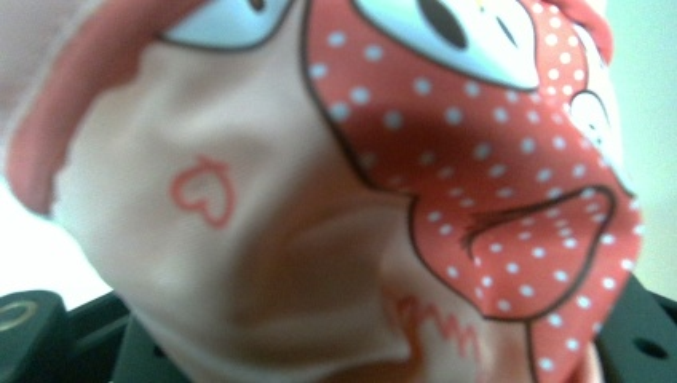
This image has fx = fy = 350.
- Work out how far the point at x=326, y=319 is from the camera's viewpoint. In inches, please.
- 2in
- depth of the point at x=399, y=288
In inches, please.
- 2in
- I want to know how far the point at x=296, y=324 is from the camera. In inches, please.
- 2in
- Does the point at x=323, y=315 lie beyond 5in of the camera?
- Nope
